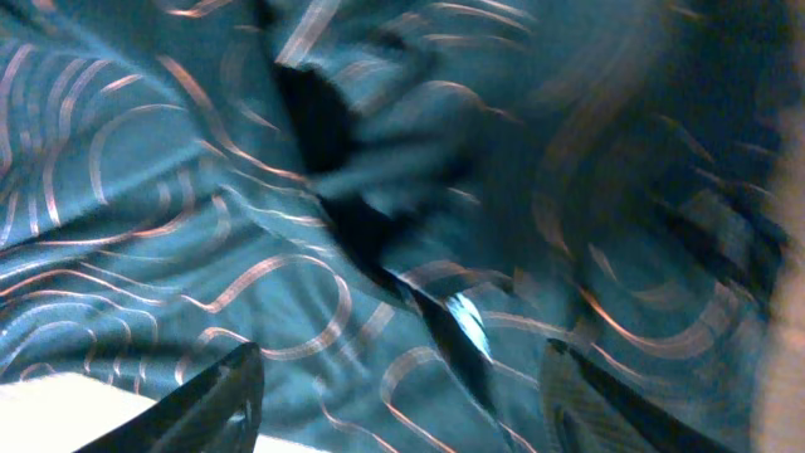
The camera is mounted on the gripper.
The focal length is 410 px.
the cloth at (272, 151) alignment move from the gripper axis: Left: 5 centimeters, up: 3 centimeters.
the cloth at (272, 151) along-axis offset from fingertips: 8 centimeters.
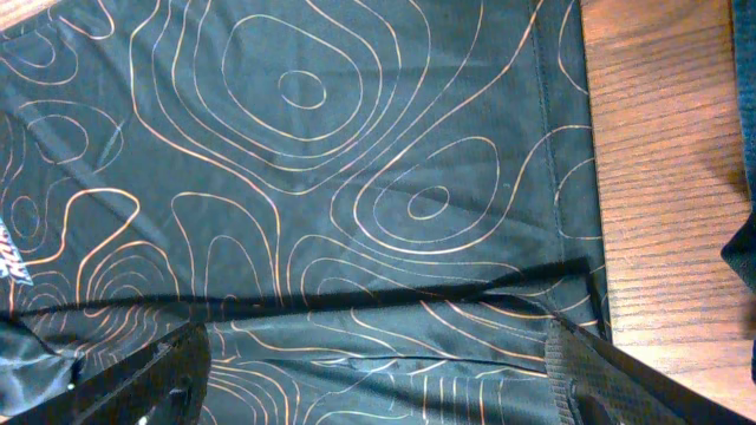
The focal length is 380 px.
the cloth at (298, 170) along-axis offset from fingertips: 15 centimeters.
